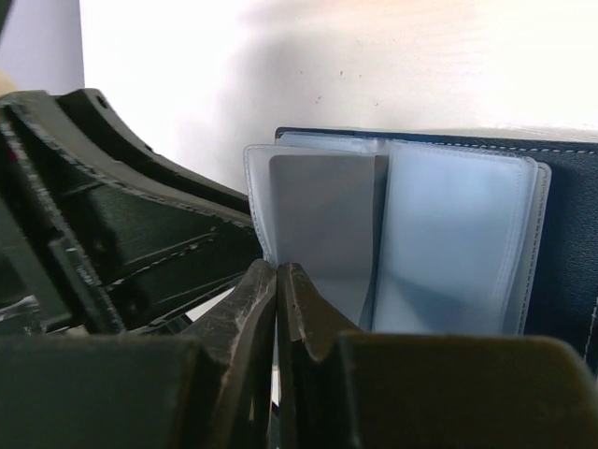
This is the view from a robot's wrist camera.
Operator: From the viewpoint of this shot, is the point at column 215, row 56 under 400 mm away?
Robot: Yes.
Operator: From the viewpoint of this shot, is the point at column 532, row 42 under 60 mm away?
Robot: No.
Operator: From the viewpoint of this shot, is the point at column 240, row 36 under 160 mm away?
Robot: No.
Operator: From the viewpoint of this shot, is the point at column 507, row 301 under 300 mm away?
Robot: Yes.
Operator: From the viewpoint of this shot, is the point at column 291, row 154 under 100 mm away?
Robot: No.
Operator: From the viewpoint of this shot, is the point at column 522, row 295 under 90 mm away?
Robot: No.
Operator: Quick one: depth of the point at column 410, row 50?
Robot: 157 mm.
